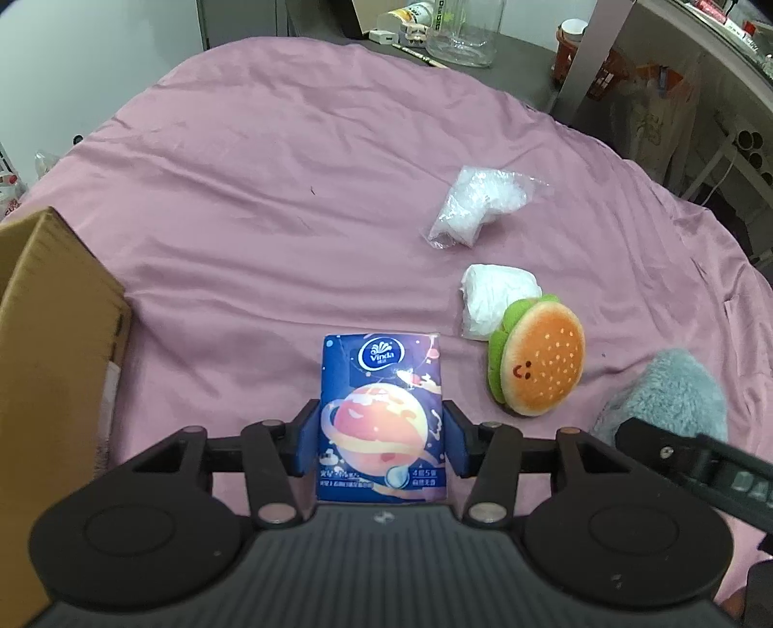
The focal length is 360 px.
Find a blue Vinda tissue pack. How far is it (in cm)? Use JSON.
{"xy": [382, 404], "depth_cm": 13.2}
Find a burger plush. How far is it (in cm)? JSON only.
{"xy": [537, 345], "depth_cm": 15.2}
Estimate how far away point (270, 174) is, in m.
0.254
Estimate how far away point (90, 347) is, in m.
0.139
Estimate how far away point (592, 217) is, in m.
0.252
